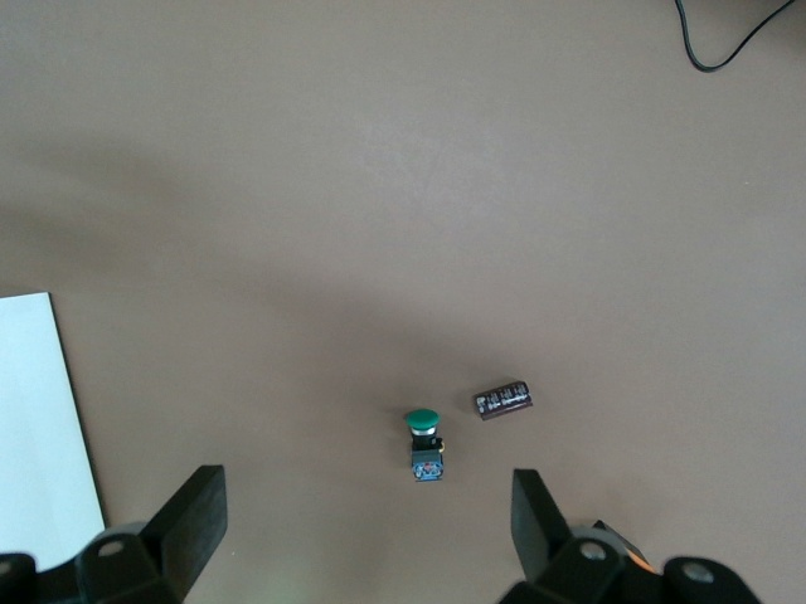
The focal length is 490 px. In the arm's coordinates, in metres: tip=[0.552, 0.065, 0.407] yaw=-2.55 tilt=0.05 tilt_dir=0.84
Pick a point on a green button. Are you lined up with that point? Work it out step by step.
Green button: at (423, 418)
Spot straight below the gripper: (409, 310)
Offset right in the image ≈ 0.016 m
Offset up in the image ≈ -0.125 m
Image right, in the arm's axes = (cos(yaw), sin(yaw)) = (cos(-2.55), sin(-2.55)) = (-0.830, -0.558)
Image up, in the arm's axes = (-sin(yaw), cos(yaw)) = (0.558, -0.830)
Move = offset right * image right + offset up * image up = 0.016 * (-0.830, -0.558) + (-0.125) * (0.558, -0.830) = (-0.083, 0.095) m
New position = tip + move = (0.552, 0.065) + (-0.083, 0.095) = (0.469, 0.160) m
Length of the move = sqrt((-0.083)^2 + 0.095^2) = 0.126 m
Lined up (within 0.02 m)? 0.126 >= 0.02, so no
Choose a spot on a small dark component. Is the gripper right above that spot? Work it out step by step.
Small dark component: at (513, 397)
Spot straight below the gripper: (409, 310)
Offset right in the image ≈ 0.119 m
Offset up in the image ≈ -0.098 m
Image right, in the arm's axes = (cos(yaw), sin(yaw)) = (cos(-2.55), sin(-2.55)) = (-0.830, -0.558)
Image up, in the arm's axes = (-sin(yaw), cos(yaw)) = (0.558, -0.830)
Move = offset right * image right + offset up * image up = 0.119 * (-0.830, -0.558) + (-0.098) * (0.558, -0.830) = (-0.153, 0.015) m
New position = tip + move = (0.552, 0.065) + (-0.153, 0.015) = (0.399, 0.080) m
Length of the move = sqrt((-0.153)^2 + 0.015^2) = 0.154 m
Lined up (within 0.02 m)? 0.154 >= 0.02, so no
